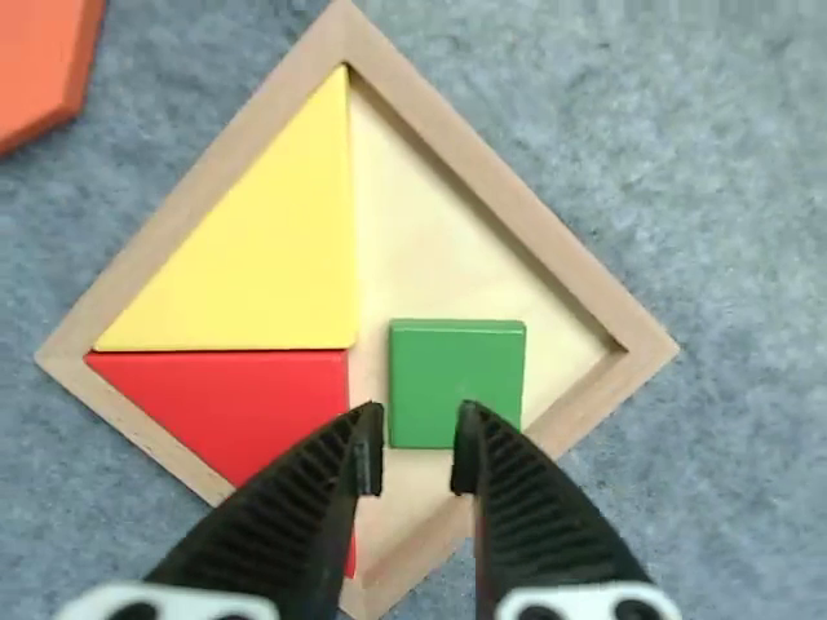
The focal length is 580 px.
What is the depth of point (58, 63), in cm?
13.4
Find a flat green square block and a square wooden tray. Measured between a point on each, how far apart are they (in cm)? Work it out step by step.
Flat green square block: at (458, 381), depth ~ 15.3 cm
Square wooden tray: at (517, 212), depth ~ 14.4 cm
Gap across the image ~ 4.5 cm
Depth gap = 15.3 - 14.4 = 0.9 cm
Straight-line distance = sqrt(gap across the image**2 + depth gap**2) = sqrt(4.5**2 + 0.9**2) = 4.6 cm
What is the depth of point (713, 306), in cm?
16.0
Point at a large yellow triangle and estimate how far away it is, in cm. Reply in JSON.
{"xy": [259, 258], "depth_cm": 14.6}
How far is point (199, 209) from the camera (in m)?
0.14
